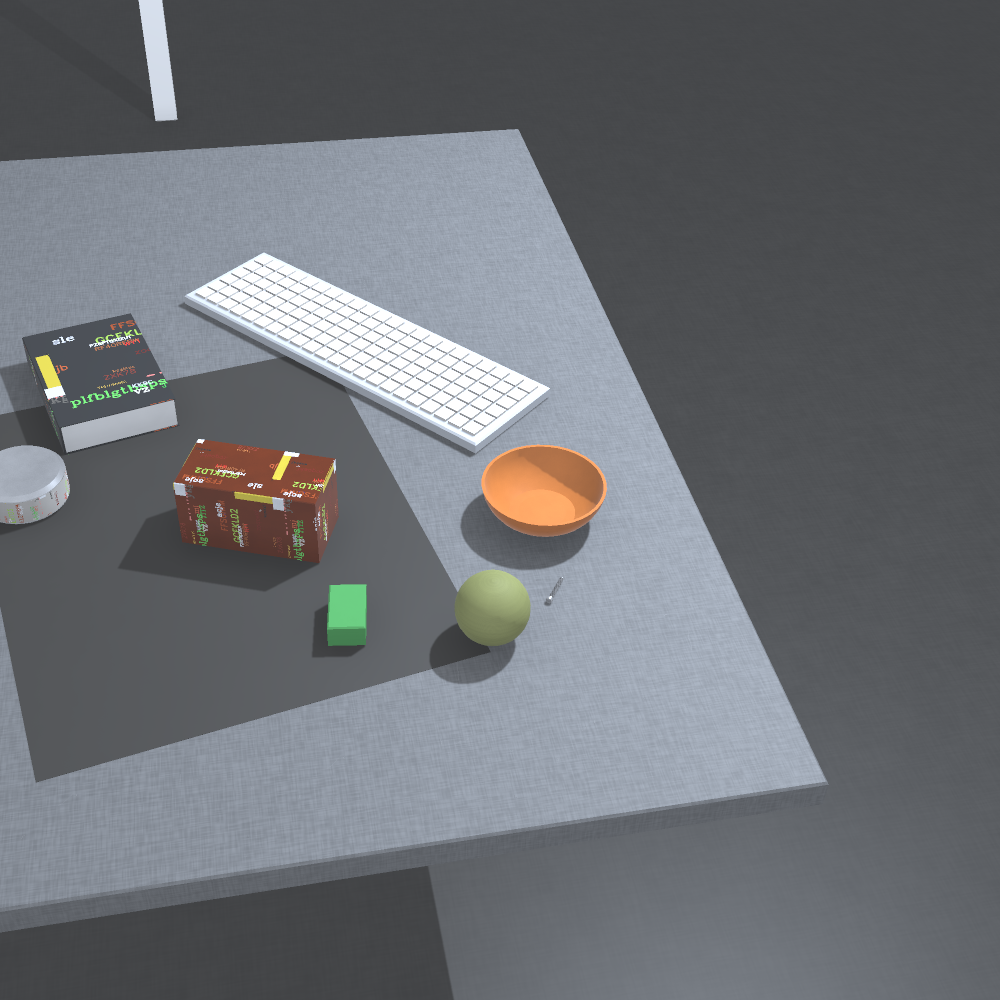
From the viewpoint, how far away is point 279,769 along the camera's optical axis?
110.1 cm

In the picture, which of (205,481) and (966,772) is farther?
(966,772)

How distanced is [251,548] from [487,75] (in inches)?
109.28

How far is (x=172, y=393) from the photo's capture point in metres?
1.42

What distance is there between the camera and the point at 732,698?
117.3 cm

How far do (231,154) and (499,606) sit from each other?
0.99 meters

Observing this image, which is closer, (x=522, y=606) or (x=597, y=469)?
(x=522, y=606)

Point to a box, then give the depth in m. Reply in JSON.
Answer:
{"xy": [257, 500], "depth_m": 1.243}

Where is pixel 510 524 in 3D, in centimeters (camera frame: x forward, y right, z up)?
(129.1, 1.0, -2.3)

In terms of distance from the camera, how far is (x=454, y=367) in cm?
149.9

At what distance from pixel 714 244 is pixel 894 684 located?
1.33 m

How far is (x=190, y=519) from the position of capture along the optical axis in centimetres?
127.5

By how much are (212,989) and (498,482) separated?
0.80 meters

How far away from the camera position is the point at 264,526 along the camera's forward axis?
1.26 meters

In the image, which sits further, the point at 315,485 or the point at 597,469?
the point at 597,469

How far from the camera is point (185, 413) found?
144.8 centimetres

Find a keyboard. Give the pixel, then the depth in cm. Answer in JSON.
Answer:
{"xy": [371, 350], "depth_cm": 151.8}

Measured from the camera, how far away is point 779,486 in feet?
8.13

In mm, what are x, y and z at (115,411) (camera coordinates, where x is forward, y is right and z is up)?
(1390, -390, 90)
